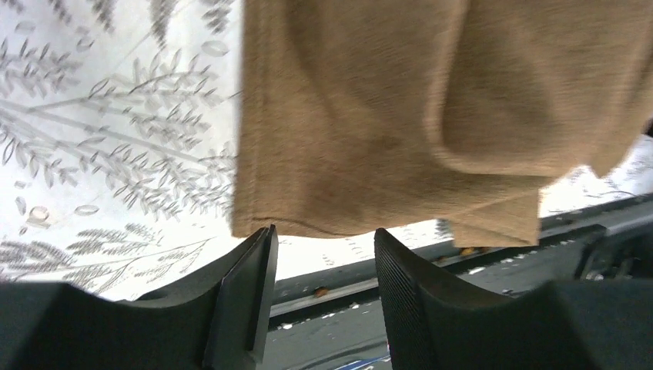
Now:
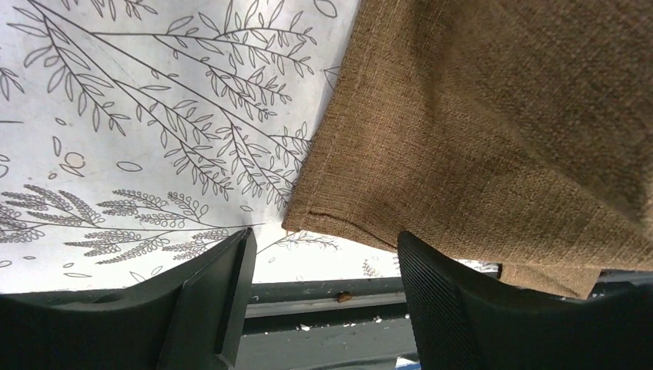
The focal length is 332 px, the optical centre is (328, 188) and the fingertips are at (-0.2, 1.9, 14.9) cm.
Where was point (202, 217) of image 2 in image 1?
[162, 241]
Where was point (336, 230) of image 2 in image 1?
[283, 229]
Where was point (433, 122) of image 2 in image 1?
[335, 118]
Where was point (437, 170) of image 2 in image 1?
[348, 158]
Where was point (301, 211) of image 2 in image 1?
[244, 219]
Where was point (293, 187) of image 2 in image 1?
[234, 199]
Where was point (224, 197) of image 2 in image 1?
[176, 220]
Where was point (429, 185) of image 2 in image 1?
[346, 172]
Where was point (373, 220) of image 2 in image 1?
[311, 214]
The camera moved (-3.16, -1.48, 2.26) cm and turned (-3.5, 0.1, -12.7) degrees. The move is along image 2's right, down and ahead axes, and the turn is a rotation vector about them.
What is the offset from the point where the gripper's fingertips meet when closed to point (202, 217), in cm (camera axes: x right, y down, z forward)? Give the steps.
In image 1: (162, 241)
Lens distortion: small
With the camera's turn undone = (162, 241) rotated by (3.5, -0.1, 12.7) degrees = (157, 183)
Shift in x = 157 - 202 = -45 px
Pixels from centre = 157 - 328 = -171 px
Depth = (focal length * move right - pixels from centre * move ahead) / shift = (332 * (-3.16) - (-171) * 2.26) / (-45) = (-1049.12 - (-386.46)) / (-45) = -662.66 / (-45) = 14.7 cm
Right of the camera = (x - centre x) * depth / focal length = (202 - 328) * 14.7 / 332 = -5.6 cm
Down from the camera = (y - centre y) * depth / focal length = (217 - 188) * 14.7 / 332 = 1.3 cm
Offset = (right, down, depth) - fingertips = (-5.6, 1.3, 14.7) - (-0.2, 1.9, 14.9) = (-5.4, -0.6, -0.2) cm
If I closed now, would that point be between the fingertips? no
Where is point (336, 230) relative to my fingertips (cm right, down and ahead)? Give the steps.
In image 1: (283, 229)
Lens distortion: small
With the camera's turn undone = (283, 229) rotated by (3.5, -0.1, 12.7) degrees = (277, 198)
Shift in x = 277 - 336 = -59 px
Pixels from centre = 277 - 328 = -51 px
Depth = (focal length * move right - pixels from centre * move ahead) / shift = (332 * (-3.16) - (-51) * 2.26) / (-59) = (-1049.12 - (-115.26)) / (-59) = -933.86 / (-59) = 15.8 cm
Right of the camera = (x - centre x) * depth / focal length = (336 - 328) * 15.8 / 332 = 0.4 cm
Down from the camera = (y - centre y) * depth / focal length = (230 - 188) * 15.8 / 332 = 2.0 cm
Offset = (right, down, depth) - fingertips = (0.4, 2.0, 15.8) - (-0.2, 1.9, 14.9) = (0.6, 0.1, 0.9) cm
If I closed now, would that point be between the fingertips? yes
